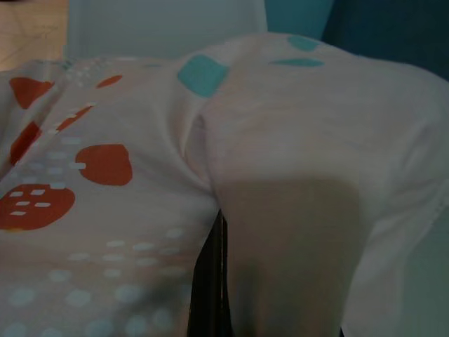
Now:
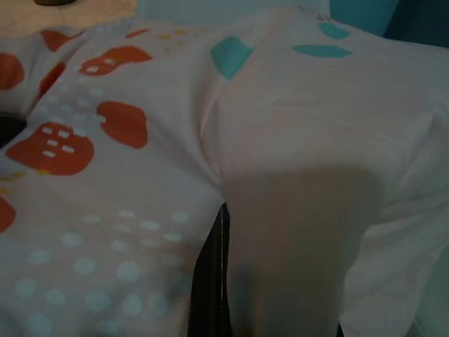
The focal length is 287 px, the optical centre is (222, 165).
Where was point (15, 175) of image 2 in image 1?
out of view
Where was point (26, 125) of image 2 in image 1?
out of view
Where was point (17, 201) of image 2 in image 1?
out of view
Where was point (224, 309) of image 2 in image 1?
on the gripper
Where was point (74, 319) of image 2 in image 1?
out of view
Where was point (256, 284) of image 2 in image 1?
on the gripper
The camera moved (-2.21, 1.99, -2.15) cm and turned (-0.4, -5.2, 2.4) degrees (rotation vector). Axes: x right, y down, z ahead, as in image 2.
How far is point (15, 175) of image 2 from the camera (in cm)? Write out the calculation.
Match in image 1: out of view, so can't triangulate
Depth by eye ~ 11.3 cm
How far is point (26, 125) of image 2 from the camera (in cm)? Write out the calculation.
Match in image 1: out of view, so can't triangulate
Depth by eye ~ 13.7 cm
